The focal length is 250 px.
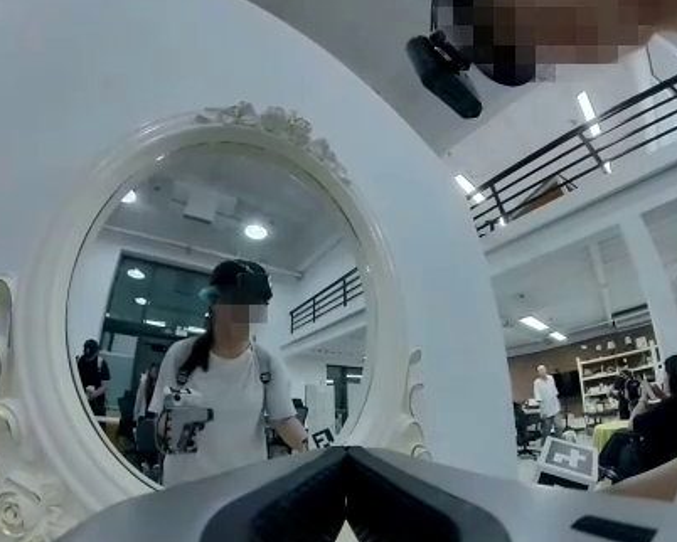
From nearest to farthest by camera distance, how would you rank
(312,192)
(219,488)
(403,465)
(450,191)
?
1. (219,488)
2. (403,465)
3. (312,192)
4. (450,191)

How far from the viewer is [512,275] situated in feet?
9.251

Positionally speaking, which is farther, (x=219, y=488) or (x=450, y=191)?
(x=450, y=191)

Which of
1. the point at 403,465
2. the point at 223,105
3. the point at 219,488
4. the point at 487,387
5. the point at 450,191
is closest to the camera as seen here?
the point at 219,488

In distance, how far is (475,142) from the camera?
157.64 inches

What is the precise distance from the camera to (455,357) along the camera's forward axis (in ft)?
1.807

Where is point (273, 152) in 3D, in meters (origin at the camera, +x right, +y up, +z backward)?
(-0.124, 0.233, -0.479)

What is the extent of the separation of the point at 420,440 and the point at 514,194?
379.5cm

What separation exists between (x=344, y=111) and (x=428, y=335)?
0.676 meters

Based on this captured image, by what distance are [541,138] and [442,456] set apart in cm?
545.0

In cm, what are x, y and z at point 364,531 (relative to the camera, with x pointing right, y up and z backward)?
(1.0, -10.1, -6.8)

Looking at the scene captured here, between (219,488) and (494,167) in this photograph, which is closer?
(219,488)

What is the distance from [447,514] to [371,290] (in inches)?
17.47

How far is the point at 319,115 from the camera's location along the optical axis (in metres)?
0.624

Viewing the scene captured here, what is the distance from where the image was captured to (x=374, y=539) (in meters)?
0.062

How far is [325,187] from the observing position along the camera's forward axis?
51.7 centimetres

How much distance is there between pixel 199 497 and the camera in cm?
5.2

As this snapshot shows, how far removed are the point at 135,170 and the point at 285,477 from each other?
16.66 inches

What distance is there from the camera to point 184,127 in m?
0.354

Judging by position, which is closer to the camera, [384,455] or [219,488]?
[219,488]

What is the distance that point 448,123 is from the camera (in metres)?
3.927

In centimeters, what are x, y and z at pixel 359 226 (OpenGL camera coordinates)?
(4.2, 9.0, -51.3)

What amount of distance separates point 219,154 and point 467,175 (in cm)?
523.1
